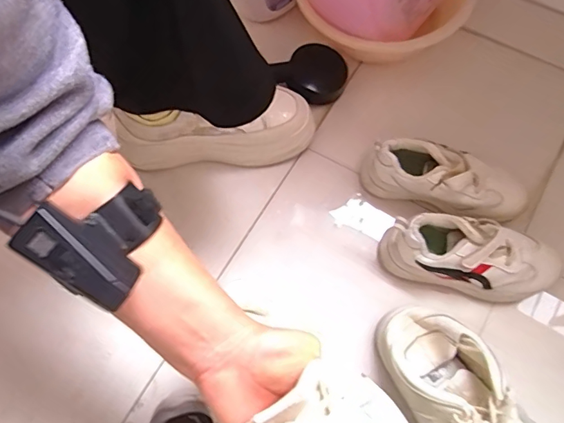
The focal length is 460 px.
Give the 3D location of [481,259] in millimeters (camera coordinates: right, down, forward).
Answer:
(210, 50, 488)

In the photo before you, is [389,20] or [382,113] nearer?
[389,20]

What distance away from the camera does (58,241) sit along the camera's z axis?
0.824 ft

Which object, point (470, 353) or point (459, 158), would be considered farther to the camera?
point (459, 158)

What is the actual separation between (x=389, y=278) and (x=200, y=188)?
26.1 cm

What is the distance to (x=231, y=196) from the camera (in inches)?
23.51

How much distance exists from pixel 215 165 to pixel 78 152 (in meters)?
0.322

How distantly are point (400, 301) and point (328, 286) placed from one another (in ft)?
0.277

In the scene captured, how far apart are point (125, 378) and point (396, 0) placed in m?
0.523

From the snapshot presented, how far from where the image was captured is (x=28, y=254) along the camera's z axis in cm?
25.0

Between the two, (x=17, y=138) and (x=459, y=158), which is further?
(x=459, y=158)

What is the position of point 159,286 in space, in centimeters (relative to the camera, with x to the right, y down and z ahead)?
(-8.0, 4.9, 30.5)

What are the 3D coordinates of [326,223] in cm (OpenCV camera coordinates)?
(5.5, 1.4, 57.8)

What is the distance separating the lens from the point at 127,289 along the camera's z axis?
25.9cm

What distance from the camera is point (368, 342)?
525mm

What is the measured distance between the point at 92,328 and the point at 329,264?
28.4 cm

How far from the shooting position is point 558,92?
607 millimetres

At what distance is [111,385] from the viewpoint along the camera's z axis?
20.25 inches

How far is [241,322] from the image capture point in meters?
0.322

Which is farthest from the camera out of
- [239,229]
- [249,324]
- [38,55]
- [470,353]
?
[239,229]

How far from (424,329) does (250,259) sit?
0.218m

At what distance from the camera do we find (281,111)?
22.09 inches

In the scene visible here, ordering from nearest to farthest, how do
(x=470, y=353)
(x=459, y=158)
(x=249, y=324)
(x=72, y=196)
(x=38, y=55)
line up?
(x=38, y=55) < (x=72, y=196) < (x=249, y=324) < (x=470, y=353) < (x=459, y=158)
